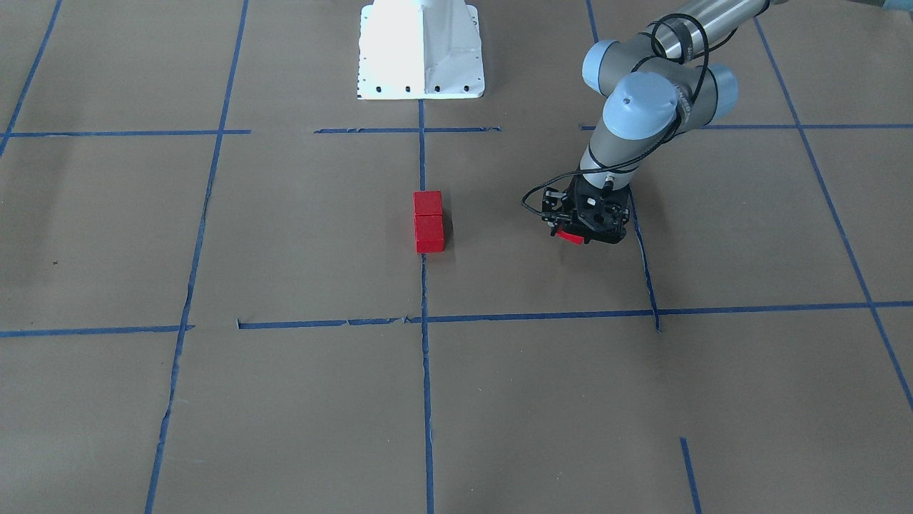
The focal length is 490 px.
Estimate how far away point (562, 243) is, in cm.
90.3
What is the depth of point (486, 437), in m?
0.761
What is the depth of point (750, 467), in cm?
75.9
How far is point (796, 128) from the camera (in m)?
1.043
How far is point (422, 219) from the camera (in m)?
0.858
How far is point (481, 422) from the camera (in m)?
0.771
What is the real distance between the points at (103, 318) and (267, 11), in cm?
74.0
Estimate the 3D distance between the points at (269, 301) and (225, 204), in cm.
21.5
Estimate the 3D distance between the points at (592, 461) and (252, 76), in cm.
97.8
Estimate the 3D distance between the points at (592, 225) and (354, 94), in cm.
60.9
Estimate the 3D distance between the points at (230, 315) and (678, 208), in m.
0.835
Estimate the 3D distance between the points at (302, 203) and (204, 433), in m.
0.418
